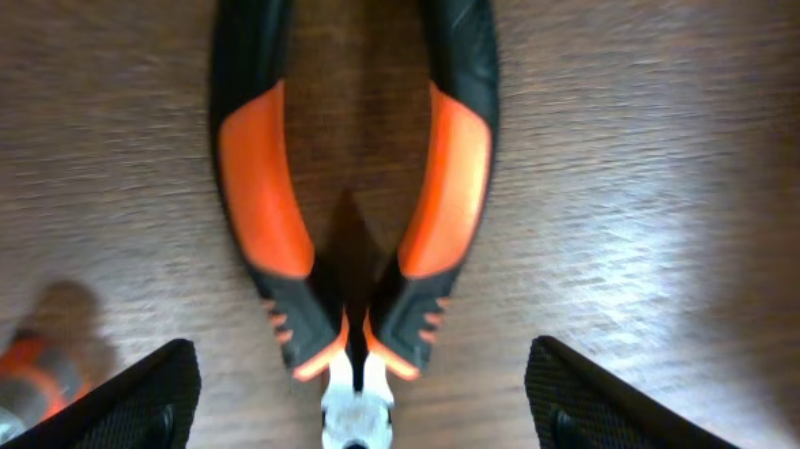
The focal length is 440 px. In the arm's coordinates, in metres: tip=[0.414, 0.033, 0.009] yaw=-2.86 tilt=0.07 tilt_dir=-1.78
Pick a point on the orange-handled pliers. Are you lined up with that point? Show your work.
Orange-handled pliers: pixel (287, 271)
Going straight down, the gripper lands at: (359, 337)
Offset right in the picture ≈ -0.015 m
Offset up in the picture ≈ 0.020 m
Picture right, in the arm's axes = (cos(yaw), sin(yaw)) = (cos(-2.86), sin(-2.86)) = (-0.961, -0.278)
Picture up, in the arm's axes = (-sin(yaw), cos(yaw)) = (0.278, -0.961)
Move = offset right · picture right + offset up · picture up = -0.015 · (-0.961, -0.278) + 0.020 · (0.278, -0.961) = (0.020, -0.015) m
Target = tip + move = (0.414, 0.033) + (0.020, -0.015) = (0.434, 0.018) m
Length of the move = √(0.020² + (-0.015)²) = 0.025 m
Lined up (within 0.02 m)? 0.025 ≥ 0.02, so no
